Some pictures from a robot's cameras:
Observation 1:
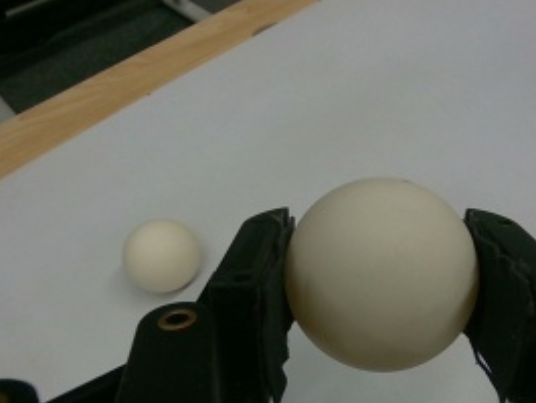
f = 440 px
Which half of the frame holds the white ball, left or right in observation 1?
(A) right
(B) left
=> B
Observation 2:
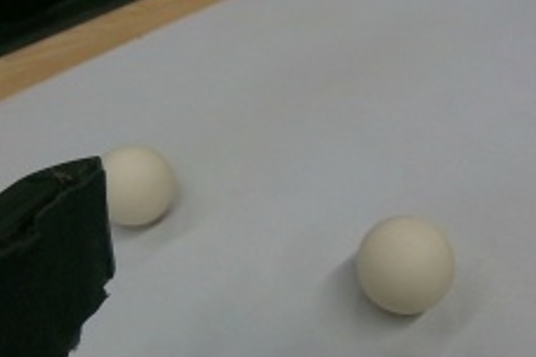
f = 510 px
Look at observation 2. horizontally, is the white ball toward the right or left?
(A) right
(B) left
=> A
